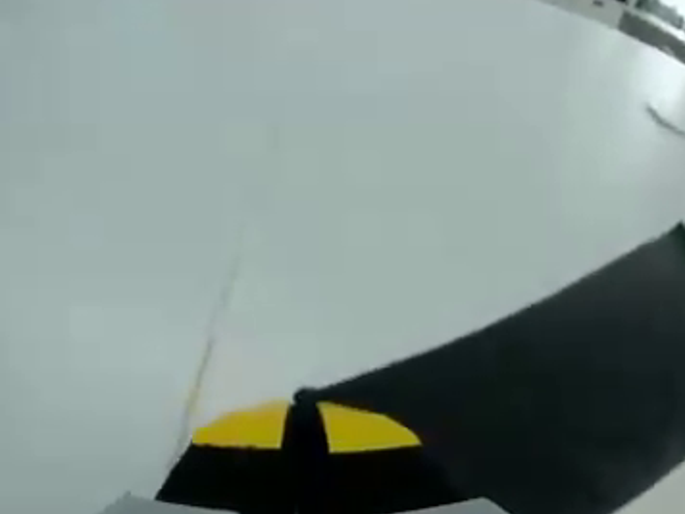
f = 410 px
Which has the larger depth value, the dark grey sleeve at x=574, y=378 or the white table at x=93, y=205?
The white table

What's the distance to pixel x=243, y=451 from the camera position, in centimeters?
8.7 centimeters

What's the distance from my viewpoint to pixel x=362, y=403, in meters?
0.140 meters

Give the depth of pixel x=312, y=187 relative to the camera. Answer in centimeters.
21.1 centimeters

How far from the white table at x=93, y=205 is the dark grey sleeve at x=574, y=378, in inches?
9.7 inches

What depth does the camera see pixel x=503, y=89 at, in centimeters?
33.4 centimeters

